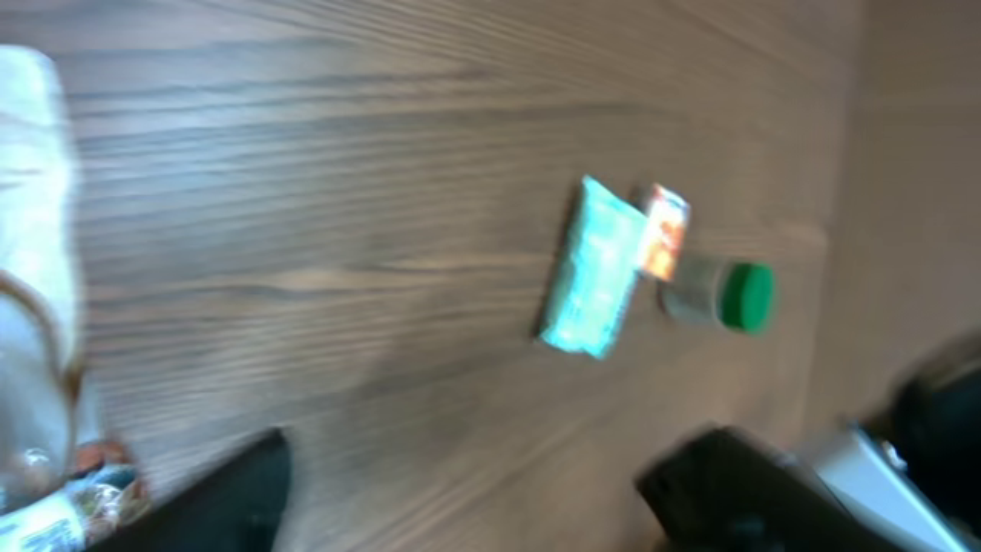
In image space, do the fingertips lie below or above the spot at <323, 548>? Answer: above
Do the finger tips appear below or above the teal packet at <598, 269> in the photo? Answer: below
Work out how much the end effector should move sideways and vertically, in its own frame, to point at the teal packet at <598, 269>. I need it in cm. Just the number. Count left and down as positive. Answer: -8.3, 9.3
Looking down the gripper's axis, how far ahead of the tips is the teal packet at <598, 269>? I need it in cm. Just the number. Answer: 28.2
